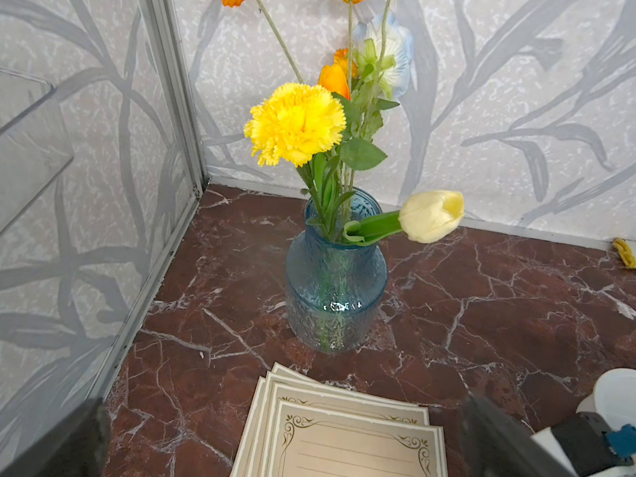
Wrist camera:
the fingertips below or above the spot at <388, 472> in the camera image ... Above
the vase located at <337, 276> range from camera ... 38 cm
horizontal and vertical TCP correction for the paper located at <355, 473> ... 8 cm right; 33 cm down
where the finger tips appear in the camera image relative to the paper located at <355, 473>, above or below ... Above
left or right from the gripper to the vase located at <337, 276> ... Right
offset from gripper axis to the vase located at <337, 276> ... 6 cm right; 14 cm down
